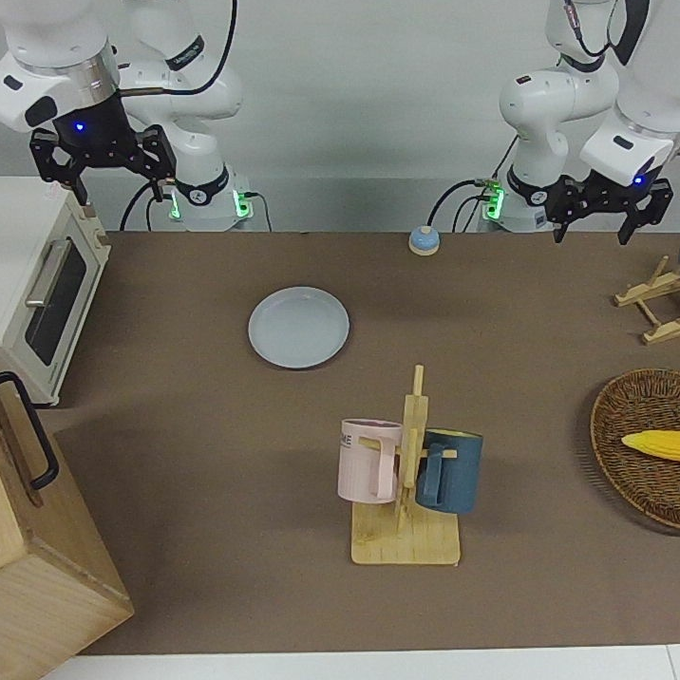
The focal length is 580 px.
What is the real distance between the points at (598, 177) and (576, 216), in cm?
6.6
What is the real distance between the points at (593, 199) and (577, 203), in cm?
2.5
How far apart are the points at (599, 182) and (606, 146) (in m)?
0.085
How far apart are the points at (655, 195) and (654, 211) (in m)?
0.024
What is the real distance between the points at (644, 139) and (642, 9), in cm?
12.7
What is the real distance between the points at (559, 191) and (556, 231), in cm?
6.8
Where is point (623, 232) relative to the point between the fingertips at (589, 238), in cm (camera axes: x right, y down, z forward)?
4.3, -0.7, -1.2
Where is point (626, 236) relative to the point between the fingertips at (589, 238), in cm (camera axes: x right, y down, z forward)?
4.4, -0.1, -1.9
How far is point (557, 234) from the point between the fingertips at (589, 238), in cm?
5.3
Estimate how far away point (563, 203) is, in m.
0.746
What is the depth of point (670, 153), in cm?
64.5
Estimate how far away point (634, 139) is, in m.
0.628
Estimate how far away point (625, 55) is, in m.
0.625
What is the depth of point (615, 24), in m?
0.640
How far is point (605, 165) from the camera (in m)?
0.630
